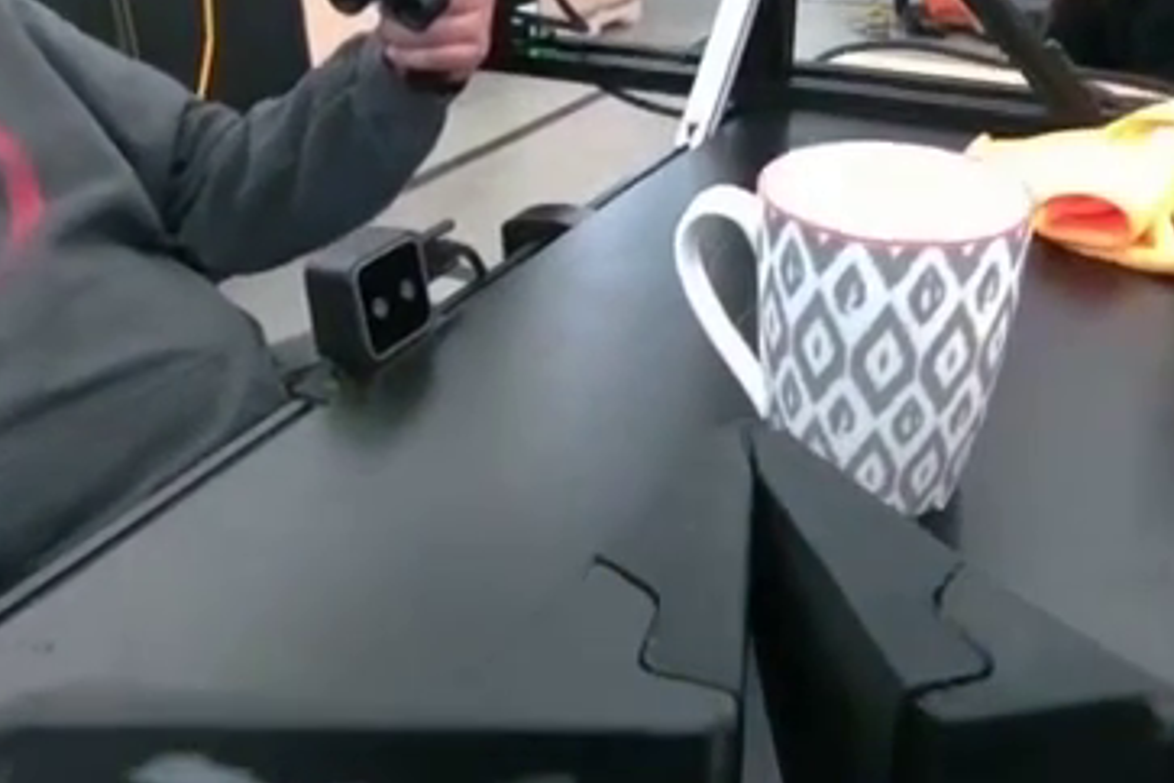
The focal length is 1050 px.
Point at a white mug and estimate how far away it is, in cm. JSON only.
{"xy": [881, 224], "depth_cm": 30.3}
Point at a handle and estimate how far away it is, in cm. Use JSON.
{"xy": [732, 205], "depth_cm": 34.3}
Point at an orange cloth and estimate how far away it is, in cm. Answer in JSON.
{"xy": [1169, 189], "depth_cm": 53.4}
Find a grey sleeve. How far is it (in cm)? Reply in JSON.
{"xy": [270, 176], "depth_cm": 83.5}
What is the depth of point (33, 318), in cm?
64.3
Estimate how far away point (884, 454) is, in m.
0.330
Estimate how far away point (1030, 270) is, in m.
0.521
